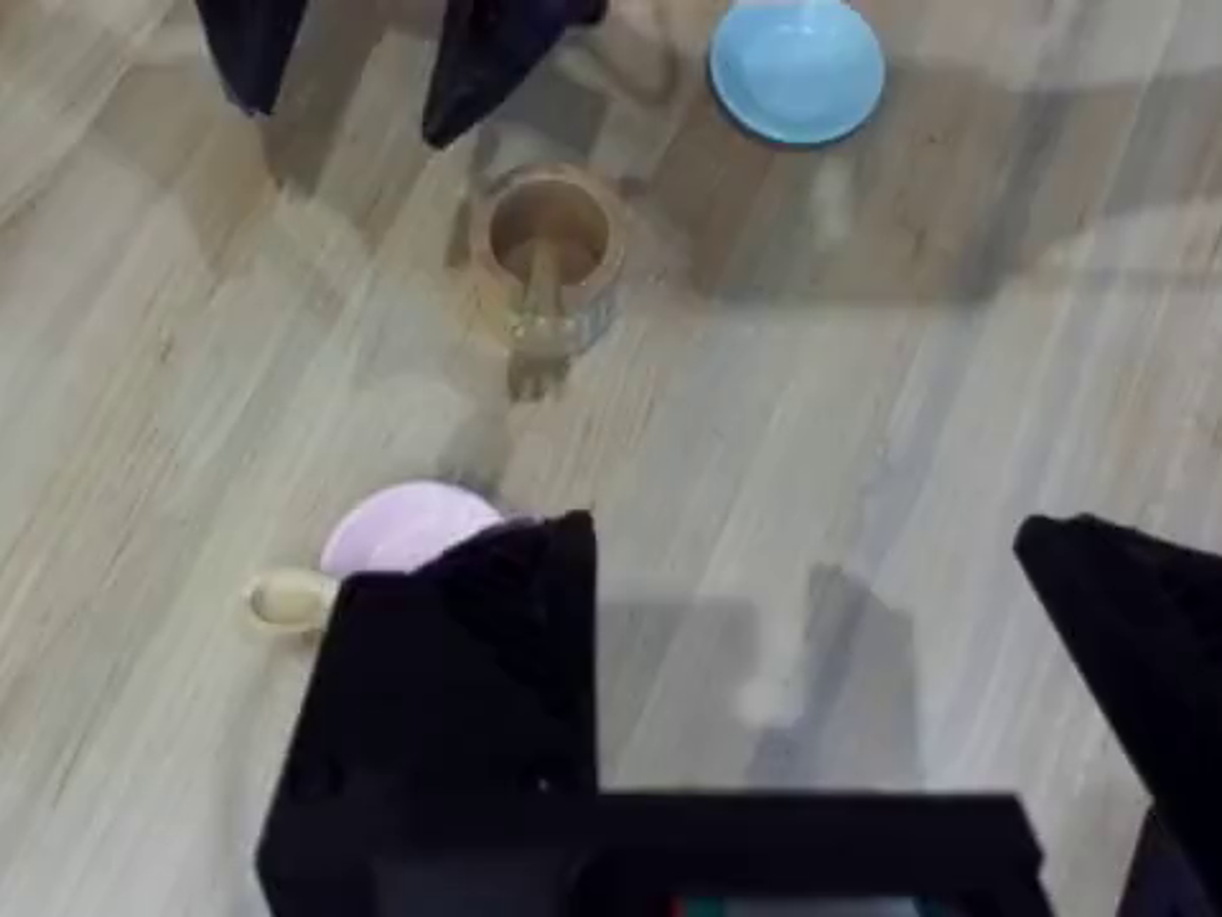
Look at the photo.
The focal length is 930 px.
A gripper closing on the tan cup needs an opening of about 53 millimeters.
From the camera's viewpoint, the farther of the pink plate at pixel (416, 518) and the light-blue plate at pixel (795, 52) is the light-blue plate.
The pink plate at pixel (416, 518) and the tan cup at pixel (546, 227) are 125 millimeters apart.
